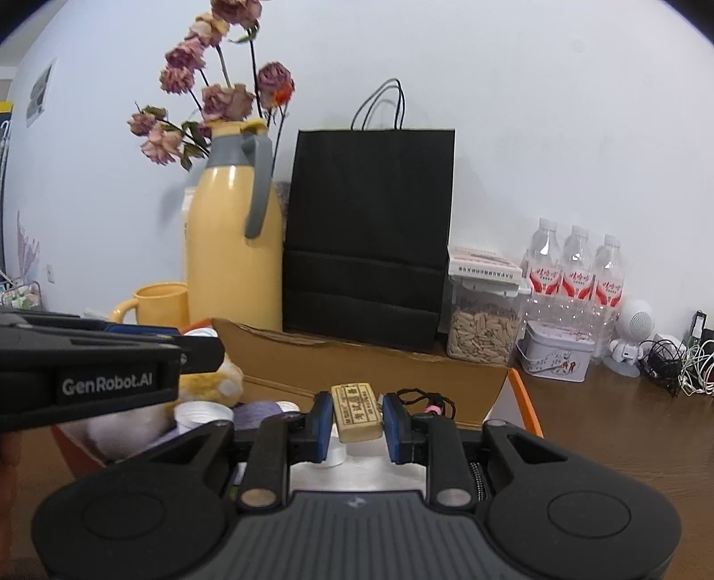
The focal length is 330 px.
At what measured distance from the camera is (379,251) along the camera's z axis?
1.556 feet

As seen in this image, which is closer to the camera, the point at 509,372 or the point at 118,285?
the point at 509,372

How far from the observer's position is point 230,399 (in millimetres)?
229

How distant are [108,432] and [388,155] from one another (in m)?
0.46

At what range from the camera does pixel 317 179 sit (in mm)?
479

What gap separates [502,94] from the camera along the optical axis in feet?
1.42

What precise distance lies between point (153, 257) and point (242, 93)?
563 millimetres

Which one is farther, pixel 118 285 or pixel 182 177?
pixel 118 285

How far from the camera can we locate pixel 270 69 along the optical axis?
0.36 metres

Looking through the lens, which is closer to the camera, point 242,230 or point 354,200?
point 242,230

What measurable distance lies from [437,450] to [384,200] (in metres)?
0.43

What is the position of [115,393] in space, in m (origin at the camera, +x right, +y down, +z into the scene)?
(-0.068, 0.020, 0.073)

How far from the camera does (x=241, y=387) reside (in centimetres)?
23.4

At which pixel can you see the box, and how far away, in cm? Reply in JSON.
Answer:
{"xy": [353, 357], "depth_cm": 32.1}

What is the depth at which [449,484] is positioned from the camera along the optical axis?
0.06 m

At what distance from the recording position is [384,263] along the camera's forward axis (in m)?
0.47

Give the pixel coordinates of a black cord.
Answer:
(435, 397)

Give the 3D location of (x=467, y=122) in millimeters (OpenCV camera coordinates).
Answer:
(187, -340, 472)

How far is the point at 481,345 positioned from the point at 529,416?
0.815 ft

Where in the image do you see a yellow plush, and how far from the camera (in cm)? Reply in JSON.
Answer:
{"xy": [210, 384], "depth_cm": 22.3}
